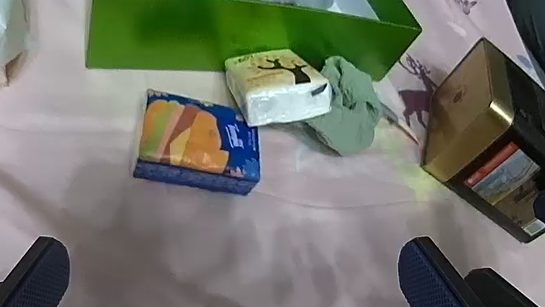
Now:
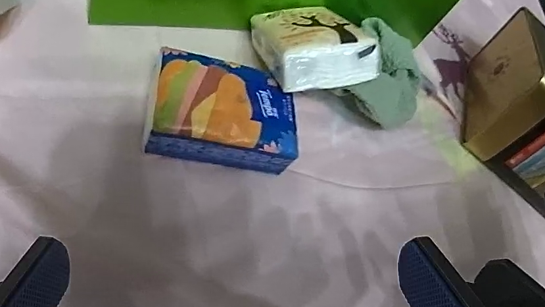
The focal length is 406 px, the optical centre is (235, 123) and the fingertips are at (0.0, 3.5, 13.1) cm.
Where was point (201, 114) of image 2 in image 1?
[178, 145]
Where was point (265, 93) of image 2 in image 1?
[233, 127]
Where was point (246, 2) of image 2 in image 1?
[221, 47]
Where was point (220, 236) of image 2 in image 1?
[197, 249]
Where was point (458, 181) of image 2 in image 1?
[419, 200]
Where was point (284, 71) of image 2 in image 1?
[248, 109]
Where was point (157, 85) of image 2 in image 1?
[143, 121]
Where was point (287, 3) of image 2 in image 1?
[256, 47]
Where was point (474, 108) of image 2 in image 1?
[437, 133]
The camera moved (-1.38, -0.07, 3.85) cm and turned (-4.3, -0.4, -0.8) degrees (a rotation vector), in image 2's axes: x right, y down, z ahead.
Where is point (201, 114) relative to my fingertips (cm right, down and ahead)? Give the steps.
Same point in image 1: (178, 145)
Lens distortion: small
With the camera's turn undone = (178, 145) rotated by (4.3, 0.4, 0.8) degrees = (181, 114)
Shift in x = 181 − 201 = -20 px
Pixels from centre = 181 − 235 = -54 px
Depth = (focal length × move right − pixels from centre × move ahead) ÷ shift = (406 × (-1.38) − (-54) × 3.85) ÷ (-20) = (-560.28 − (-207.9)) ÷ (-20) = -352.38 ÷ (-20) = 17.6 cm
Right of the camera = (x − centre x) × depth ÷ focal length = (201 − 235) × 17.6 ÷ 406 = -1.5 cm
Down from the camera = (y − centre y) × depth ÷ focal length = (114 − 123) × 17.6 ÷ 406 = -0.4 cm
From the fingertips = (right, down, depth) − fingertips = (-1.5, -0.4, 17.6) − (0.0, 3.5, 13.1) = (-1.5, -3.9, 4.5) cm
Would the fingertips close on that exact spot? no
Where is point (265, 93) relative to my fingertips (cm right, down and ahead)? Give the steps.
Same point in image 1: (233, 127)
Lens distortion: small
With the camera's turn undone = (233, 127) rotated by (4.3, 0.4, 0.8) degrees = (236, 96)
Shift in x = 236 − 265 = -29 px
Pixels from centre = 236 − 235 = 1 px
Depth = (focal length × move right − pixels from centre × move ahead) ÷ shift = (406 × (-1.38) − 1 × 3.85) ÷ (-29) = (-560.28 − 3.85) ÷ (-29) = -564.13 ÷ (-29) = 19.5 cm
Right of the camera = (x − centre x) × depth ÷ focal length = (265 − 235) × 19.5 ÷ 406 = 1.4 cm
Down from the camera = (y − centre y) × depth ÷ focal length = (93 − 123) × 19.5 ÷ 406 = -1.4 cm
From the fingertips = (right, down, depth) − fingertips = (1.4, -1.4, 19.5) − (0.0, 3.5, 13.1) = (1.4, -4.9, 6.4) cm
Would the fingertips close on that exact spot? no
